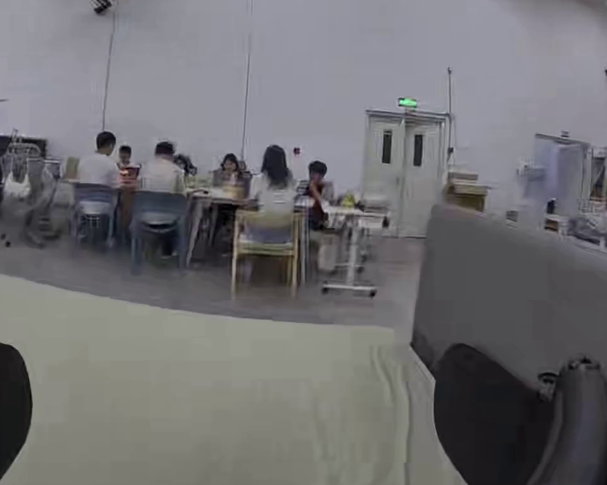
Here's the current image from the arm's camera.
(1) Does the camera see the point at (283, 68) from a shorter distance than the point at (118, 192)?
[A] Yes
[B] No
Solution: B
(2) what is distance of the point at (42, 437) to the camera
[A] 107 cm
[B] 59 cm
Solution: B
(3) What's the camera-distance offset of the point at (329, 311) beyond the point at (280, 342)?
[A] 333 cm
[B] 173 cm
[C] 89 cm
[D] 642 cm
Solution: B
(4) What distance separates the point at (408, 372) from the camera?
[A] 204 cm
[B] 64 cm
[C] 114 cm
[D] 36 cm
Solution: C
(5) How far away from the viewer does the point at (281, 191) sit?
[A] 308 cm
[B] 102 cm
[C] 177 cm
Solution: A
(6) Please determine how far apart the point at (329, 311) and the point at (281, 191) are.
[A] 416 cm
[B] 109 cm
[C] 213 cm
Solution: B
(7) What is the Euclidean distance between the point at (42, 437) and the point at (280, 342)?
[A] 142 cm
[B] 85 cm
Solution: B
